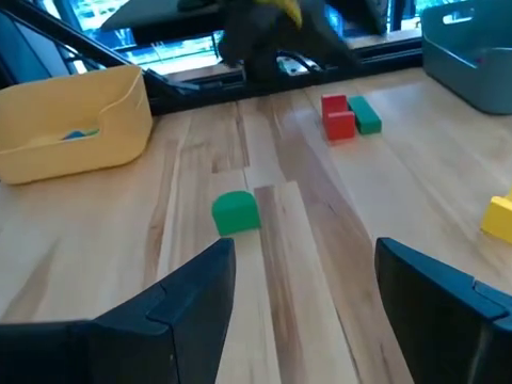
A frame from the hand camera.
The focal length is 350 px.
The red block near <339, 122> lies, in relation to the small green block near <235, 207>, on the right side of it in the image.
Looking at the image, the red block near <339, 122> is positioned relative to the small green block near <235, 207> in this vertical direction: up.
